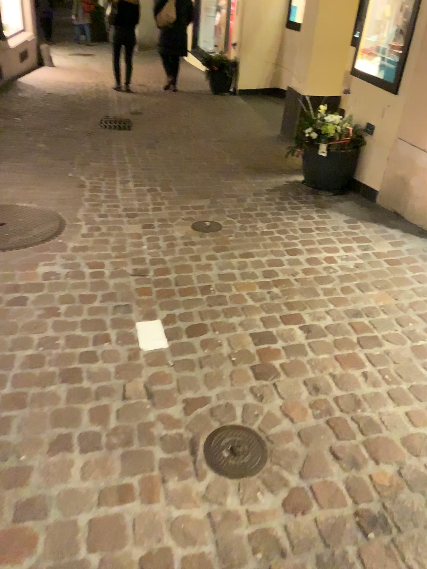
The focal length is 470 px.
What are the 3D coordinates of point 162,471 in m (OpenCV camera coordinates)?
(-0.15, 0.59, 1.45)

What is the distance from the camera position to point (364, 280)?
8.24 feet

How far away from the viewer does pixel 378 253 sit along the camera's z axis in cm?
281

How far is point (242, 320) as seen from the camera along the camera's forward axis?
2.15 meters

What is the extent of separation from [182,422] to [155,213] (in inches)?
76.3

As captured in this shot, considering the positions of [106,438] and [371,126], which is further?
[371,126]

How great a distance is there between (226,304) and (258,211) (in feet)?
4.25

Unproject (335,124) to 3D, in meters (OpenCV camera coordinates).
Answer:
(0.94, -1.17, 3.59)

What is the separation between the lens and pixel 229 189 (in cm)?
380

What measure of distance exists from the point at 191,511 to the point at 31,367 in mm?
858

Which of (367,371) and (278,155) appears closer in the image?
(367,371)

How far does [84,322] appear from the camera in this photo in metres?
2.09

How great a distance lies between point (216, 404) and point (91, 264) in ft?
4.00

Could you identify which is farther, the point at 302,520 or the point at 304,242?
the point at 304,242

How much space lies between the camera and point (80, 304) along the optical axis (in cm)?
221

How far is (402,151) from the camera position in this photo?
325 cm

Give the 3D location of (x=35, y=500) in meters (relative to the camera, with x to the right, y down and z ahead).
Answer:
(-0.50, 0.62, 1.33)

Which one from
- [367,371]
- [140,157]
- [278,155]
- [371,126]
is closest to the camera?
[367,371]

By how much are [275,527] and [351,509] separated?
0.75ft

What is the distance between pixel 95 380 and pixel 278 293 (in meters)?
1.02

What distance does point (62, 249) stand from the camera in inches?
107

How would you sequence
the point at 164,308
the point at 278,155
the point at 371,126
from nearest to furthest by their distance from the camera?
the point at 164,308 < the point at 371,126 < the point at 278,155

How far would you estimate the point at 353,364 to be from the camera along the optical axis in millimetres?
1894
